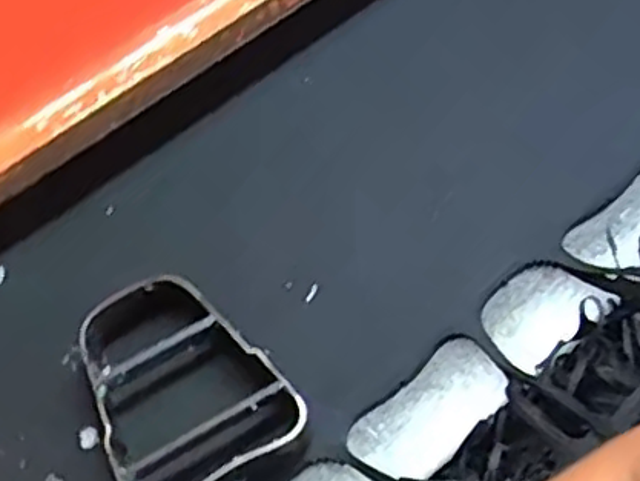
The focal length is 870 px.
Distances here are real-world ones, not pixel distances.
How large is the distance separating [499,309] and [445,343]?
0.132 ft

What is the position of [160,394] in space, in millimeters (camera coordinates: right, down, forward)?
(-92, 90, 520)

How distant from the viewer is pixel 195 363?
51.7 centimetres

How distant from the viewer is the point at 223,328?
0.510m

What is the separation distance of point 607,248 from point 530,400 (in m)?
0.122

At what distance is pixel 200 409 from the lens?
507 millimetres

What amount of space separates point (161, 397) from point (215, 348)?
43 millimetres

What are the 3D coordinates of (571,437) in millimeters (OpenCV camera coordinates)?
(134, 105, 446)

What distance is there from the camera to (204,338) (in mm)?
517

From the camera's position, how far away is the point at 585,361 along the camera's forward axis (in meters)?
0.492

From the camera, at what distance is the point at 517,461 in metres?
0.486

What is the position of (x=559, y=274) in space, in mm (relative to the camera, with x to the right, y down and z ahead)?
(151, 21, 537)

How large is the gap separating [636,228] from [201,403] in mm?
293

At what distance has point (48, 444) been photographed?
516 mm

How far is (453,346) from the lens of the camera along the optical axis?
52.6 centimetres

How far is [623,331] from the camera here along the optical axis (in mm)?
498

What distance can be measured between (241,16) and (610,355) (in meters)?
0.316

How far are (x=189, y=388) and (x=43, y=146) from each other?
0.171 meters
